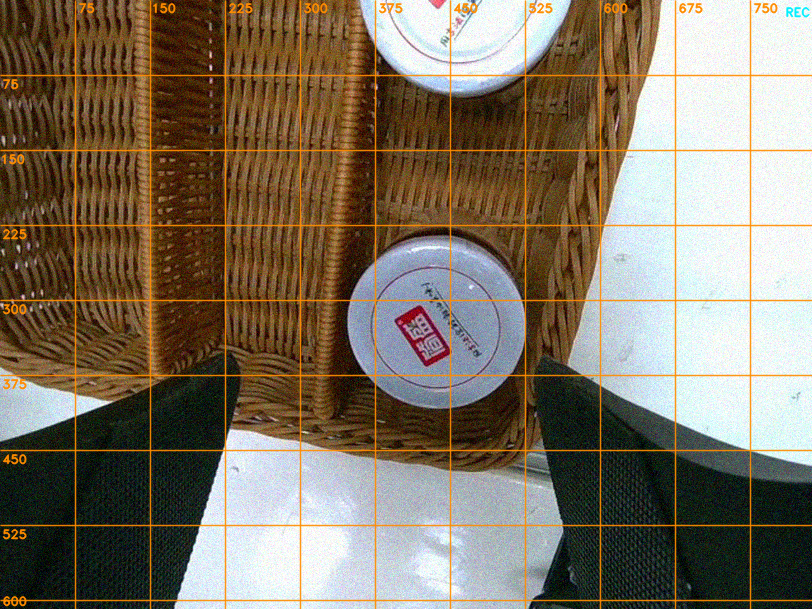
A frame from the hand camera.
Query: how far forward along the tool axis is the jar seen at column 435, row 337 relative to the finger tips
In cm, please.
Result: 2.0 cm
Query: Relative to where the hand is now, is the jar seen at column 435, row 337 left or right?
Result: right
